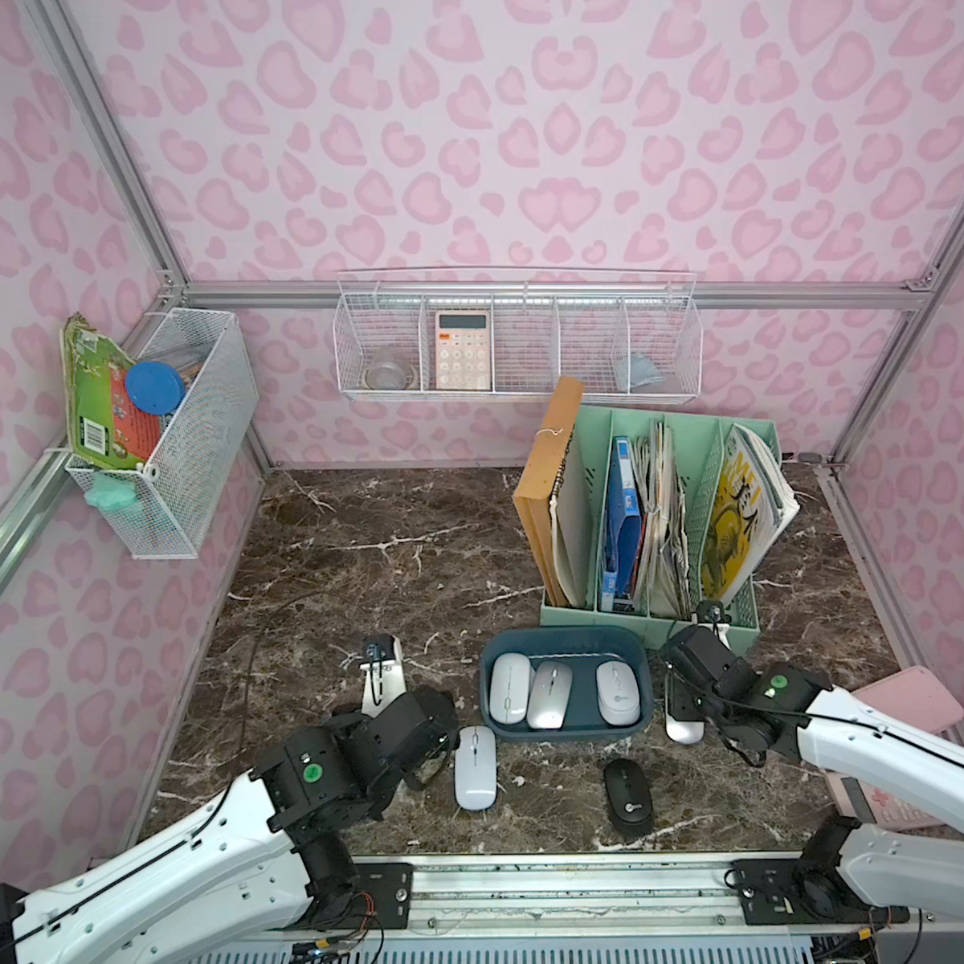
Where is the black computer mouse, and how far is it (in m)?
(629, 802), 0.797 m
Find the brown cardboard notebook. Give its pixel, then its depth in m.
(533, 504), 0.743 m
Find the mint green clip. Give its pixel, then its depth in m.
(108, 492), 0.642 m
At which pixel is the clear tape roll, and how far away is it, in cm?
(381, 375), 98.6 cm
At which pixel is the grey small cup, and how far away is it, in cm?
(643, 372), 102.2 cm
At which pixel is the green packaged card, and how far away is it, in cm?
(106, 426), 70.6 cm
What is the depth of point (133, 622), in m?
0.88
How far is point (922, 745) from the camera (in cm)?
49.5
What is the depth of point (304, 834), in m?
0.50
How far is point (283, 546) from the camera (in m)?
1.11
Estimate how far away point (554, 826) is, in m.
0.80
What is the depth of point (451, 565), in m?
1.08
